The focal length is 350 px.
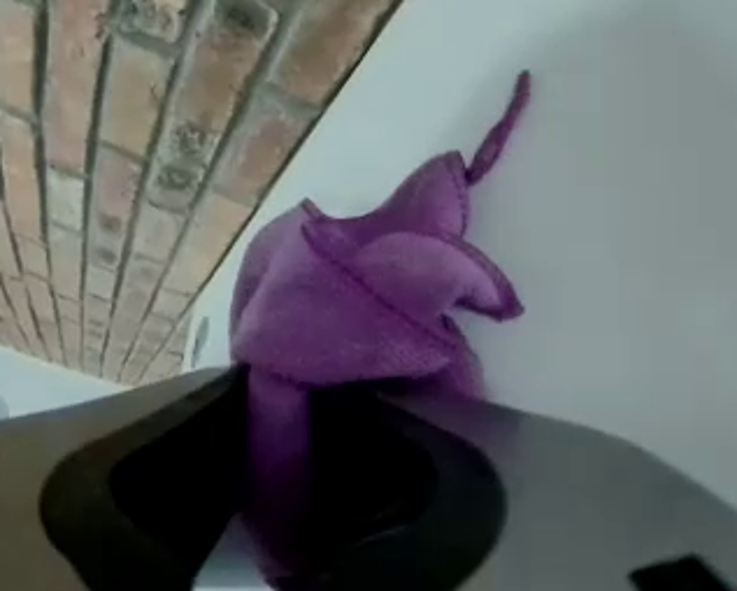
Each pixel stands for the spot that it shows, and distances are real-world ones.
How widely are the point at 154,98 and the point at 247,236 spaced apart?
0.576 ft

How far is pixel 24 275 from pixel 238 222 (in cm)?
46.2

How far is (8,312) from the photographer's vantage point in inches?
22.83

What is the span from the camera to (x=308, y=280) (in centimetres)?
9.6

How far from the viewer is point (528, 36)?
11.5 cm

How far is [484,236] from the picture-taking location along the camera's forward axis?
0.134m

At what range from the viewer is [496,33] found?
0.416 ft

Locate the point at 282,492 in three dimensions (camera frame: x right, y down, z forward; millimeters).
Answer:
(-23, 60, 103)

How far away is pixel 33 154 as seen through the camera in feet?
0.765

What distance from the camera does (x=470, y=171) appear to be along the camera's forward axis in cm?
13.7

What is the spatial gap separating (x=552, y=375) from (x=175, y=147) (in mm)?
310

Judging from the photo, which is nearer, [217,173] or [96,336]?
[217,173]

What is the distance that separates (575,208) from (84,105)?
13.46 inches

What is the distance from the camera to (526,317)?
0.118 m

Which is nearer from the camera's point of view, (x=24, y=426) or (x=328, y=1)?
(x=24, y=426)

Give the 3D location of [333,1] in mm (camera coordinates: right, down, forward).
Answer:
(-13, -184, 172)

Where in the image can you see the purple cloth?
(366, 282)

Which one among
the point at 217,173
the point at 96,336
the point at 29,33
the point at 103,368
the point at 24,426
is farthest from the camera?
the point at 103,368
